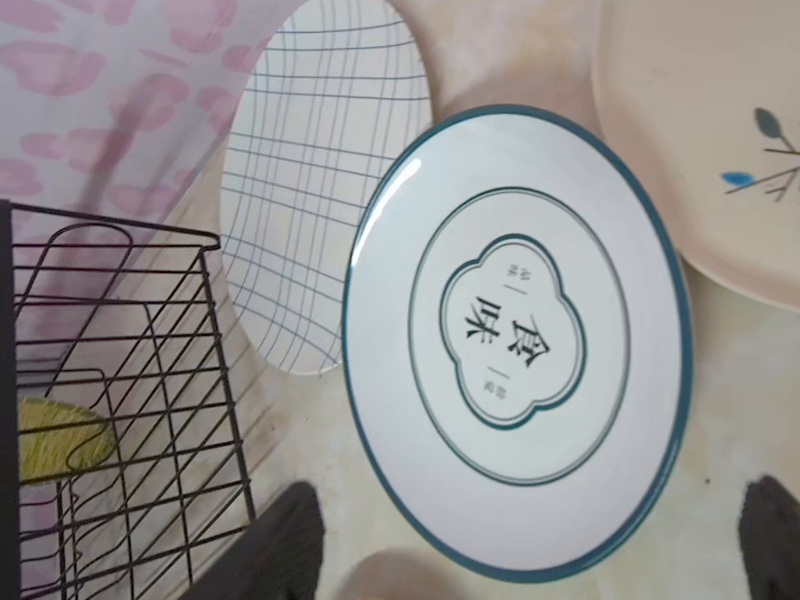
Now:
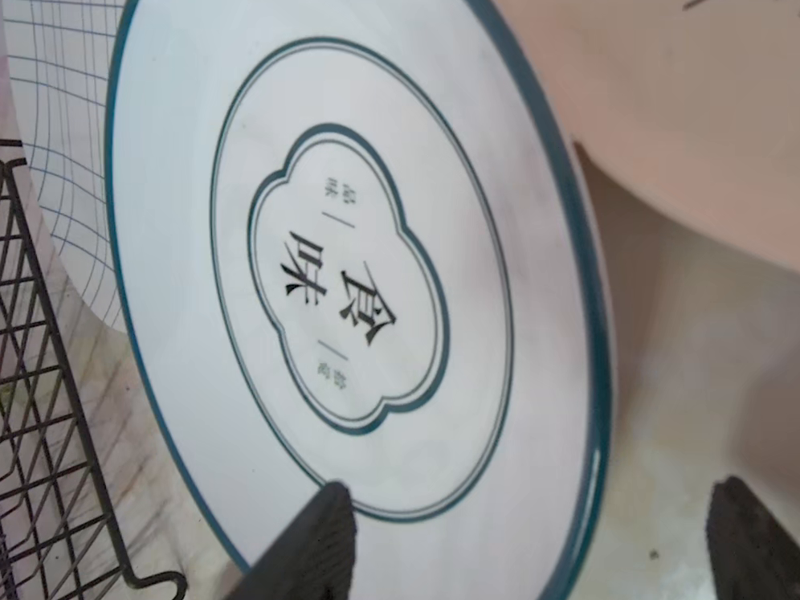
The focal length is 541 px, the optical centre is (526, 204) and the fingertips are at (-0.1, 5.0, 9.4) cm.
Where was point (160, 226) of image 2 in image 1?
[377, 290]
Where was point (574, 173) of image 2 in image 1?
[678, 261]
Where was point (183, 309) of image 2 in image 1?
[383, 351]
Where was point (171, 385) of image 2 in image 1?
[369, 398]
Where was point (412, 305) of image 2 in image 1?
[562, 340]
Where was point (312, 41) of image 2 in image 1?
[511, 188]
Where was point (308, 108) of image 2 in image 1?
[502, 224]
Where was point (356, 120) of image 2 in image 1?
[535, 232]
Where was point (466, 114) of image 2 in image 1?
[610, 233]
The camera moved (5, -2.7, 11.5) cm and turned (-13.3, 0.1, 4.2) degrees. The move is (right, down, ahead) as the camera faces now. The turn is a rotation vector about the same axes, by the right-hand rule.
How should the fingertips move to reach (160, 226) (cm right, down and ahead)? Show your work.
Same point in image 1: (377, 290)
Lens distortion: small
Without the rotation = (377, 290) rotated by (13.3, -0.1, -4.2) degrees = (380, 174)
Shift in x = 380 − 160 = 220 px
Pixels from centre = 380 − 526 = -146 px
Depth = (focal length × move right − pixels from centre × move ahead) / shift = (541 × 5 − (-146) × 11.5) / 220 = (2705 − (-1679)) / 220 = 4384 / 220 = 19.9 cm
Right of the camera = (x − centre x) × depth / focal length = (160 − 526) × 19.9 / 541 = -13.5 cm
Down from the camera = (y − centre y) × depth / focal length = (226 − 204) × 19.9 / 541 = 0.8 cm
Offset = (right, down, depth) − fingertips = (-13.5, 0.8, 19.9) − (-0.1, 5.0, 9.4) = (-13.4, -4.2, 10.5) cm
Would closing now pinch that exact spot? no
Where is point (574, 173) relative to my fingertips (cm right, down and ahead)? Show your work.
Same point in image 1: (678, 261)
Lens distortion: small
Without the rotation = (678, 261) rotated by (13.3, -0.1, -4.2) degrees = (677, 124)
Shift in x = 677 − 574 = 103 px
Pixels from centre = 677 − 526 = 151 px
Depth = (focal length × move right − pixels from centre × move ahead) / shift = (541 × 5 − 151 × 11.5) / 103 = (2705 − 1736.5) / 103 = 968.5 / 103 = 9.4 cm
Right of the camera = (x − centre x) × depth / focal length = (574 − 526) × 9.4 / 541 = 0.8 cm
Down from the camera = (y − centre y) × depth / focal length = (173 − 204) × 9.4 / 541 = -0.5 cm
Offset = (right, down, depth) − fingertips = (0.8, -0.5, 9.4) − (-0.1, 5.0, 9.4) = (0.9, -5.5, 0.0) cm
Would closing now pinch that exact spot? no
